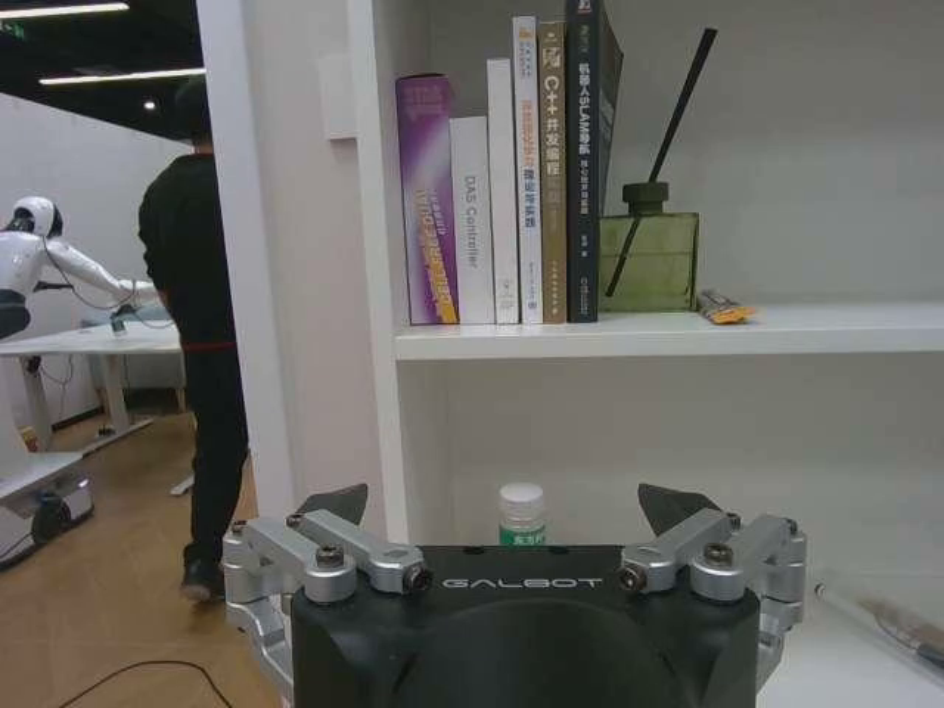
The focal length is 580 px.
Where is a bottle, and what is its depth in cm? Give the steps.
Position in the image: (522, 497)
Edge pixels: (502, 514), (545, 514)
Apparent span = 545 - 502 = 43 px
Actual span ≈ 3.7 cm
Distance = focal length · actual span / apparent span = 580 · 3.7 / 43 = 49.9 cm
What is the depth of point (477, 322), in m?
0.50
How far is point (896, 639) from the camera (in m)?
0.57
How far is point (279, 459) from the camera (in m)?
0.75
